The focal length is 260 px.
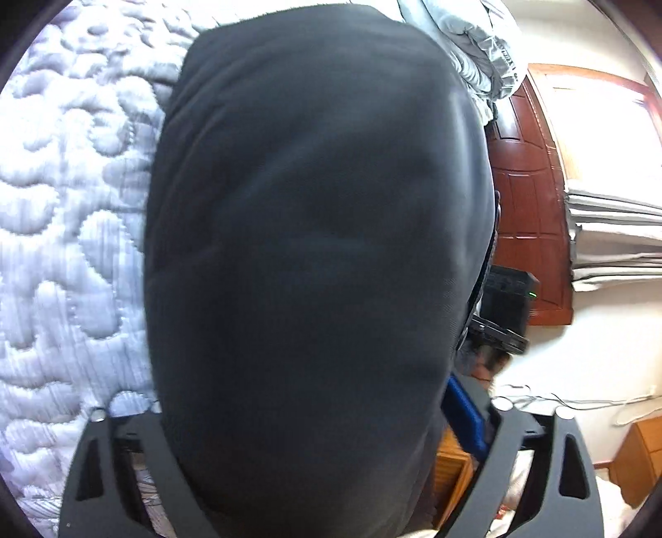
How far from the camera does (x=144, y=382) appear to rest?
8.6cm

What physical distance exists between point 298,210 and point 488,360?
0.362m

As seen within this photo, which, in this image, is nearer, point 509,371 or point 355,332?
point 355,332

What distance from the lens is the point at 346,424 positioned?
5.7 centimetres

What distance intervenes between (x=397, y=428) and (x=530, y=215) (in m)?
1.491

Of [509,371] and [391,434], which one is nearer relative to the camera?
[391,434]

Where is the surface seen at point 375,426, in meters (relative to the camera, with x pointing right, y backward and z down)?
(0.012, -0.059, 0.039)

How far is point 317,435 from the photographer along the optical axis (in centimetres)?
5.6

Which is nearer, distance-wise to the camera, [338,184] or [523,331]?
[338,184]

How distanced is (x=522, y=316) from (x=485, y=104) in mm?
1240

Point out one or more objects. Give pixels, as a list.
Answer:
- folded pants (318, 248)

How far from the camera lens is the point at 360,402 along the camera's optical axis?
0.188 ft

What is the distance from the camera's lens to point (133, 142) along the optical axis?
75 mm

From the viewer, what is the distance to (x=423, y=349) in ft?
0.199

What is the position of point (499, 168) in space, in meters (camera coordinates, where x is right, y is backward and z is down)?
(0.940, -1.082, -0.630)

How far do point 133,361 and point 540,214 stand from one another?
1.587m

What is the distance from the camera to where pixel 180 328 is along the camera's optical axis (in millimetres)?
59

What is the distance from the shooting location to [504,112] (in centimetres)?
101.0
